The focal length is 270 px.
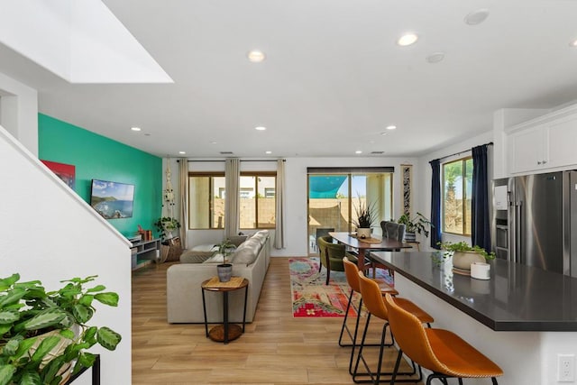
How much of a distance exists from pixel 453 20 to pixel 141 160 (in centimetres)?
620

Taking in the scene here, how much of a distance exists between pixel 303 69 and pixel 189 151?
447cm

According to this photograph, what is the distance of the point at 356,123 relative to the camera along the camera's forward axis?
404 cm

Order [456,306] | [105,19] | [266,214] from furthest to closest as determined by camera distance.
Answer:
[266,214]
[105,19]
[456,306]

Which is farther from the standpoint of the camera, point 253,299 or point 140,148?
point 140,148

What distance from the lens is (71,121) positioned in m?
3.92

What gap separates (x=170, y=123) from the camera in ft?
13.4

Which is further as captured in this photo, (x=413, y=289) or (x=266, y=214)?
(x=266, y=214)

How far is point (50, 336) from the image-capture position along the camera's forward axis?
679mm

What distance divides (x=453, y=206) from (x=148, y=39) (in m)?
6.12

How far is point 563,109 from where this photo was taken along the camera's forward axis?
275 centimetres

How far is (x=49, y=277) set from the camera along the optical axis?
113cm

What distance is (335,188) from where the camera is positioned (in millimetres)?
7191

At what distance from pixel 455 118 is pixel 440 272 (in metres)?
2.86

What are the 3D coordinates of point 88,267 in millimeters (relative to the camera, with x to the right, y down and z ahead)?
(-1007, 377, 1354)

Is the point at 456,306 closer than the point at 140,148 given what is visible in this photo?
Yes

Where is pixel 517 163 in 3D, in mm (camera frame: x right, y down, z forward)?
(2862, -360, 3350)

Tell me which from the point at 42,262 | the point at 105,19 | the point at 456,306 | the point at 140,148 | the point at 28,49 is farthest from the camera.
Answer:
the point at 140,148

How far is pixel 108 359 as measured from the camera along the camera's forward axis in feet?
4.87

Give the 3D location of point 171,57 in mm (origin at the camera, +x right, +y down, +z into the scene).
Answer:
(-950, -1101, 2186)

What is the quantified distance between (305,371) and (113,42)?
3.80 metres

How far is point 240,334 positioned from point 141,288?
243 cm

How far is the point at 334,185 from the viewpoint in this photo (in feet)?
23.6
